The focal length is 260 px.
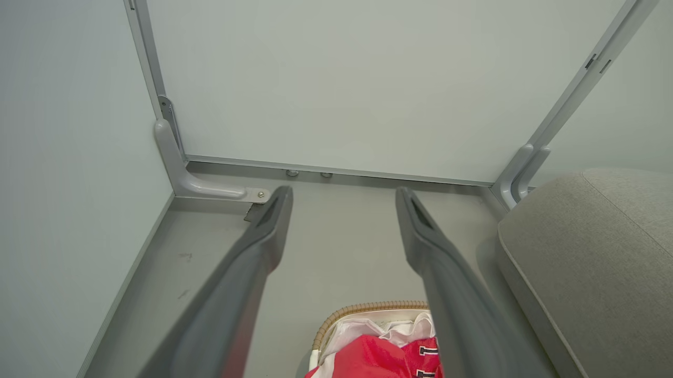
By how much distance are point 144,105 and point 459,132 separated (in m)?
0.70

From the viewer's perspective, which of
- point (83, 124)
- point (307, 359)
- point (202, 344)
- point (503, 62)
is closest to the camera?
point (202, 344)

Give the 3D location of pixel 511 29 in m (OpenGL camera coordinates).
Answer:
(0.365, 0.317, -0.519)

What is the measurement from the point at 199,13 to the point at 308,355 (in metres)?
0.65

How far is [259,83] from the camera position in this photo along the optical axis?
54.8 cm

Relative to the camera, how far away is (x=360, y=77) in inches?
22.05

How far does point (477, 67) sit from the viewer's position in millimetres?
569

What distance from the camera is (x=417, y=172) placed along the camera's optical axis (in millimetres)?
766

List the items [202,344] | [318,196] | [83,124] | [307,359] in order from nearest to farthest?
1. [202,344]
2. [83,124]
3. [307,359]
4. [318,196]

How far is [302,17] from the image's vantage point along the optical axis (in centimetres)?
47.2

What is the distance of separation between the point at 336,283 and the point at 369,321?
0.562ft

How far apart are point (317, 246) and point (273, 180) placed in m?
0.25

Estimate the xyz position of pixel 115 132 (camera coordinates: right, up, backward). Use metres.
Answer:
(-0.314, 0.068, -0.352)

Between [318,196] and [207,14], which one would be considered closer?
[207,14]

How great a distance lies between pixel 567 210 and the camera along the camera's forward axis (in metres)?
0.45

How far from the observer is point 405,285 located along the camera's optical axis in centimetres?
58.3

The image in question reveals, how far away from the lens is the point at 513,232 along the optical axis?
21.75 inches

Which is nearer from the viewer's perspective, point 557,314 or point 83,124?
point 83,124

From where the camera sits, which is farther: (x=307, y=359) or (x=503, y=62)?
(x=503, y=62)

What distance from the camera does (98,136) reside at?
319 mm

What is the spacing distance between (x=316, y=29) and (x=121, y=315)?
0.64 meters

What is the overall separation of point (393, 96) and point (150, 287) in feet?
2.13

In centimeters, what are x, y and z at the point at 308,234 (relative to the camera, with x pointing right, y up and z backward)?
(-7.0, -13.6, -63.7)
